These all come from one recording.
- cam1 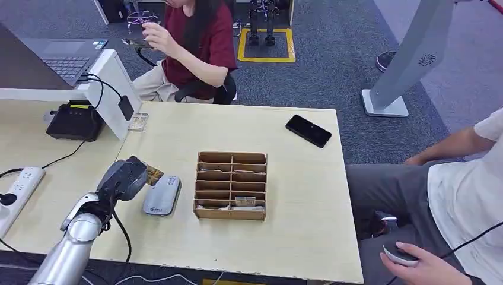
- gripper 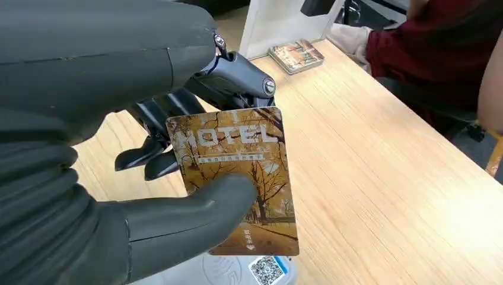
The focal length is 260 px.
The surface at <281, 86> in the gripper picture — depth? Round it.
37 cm
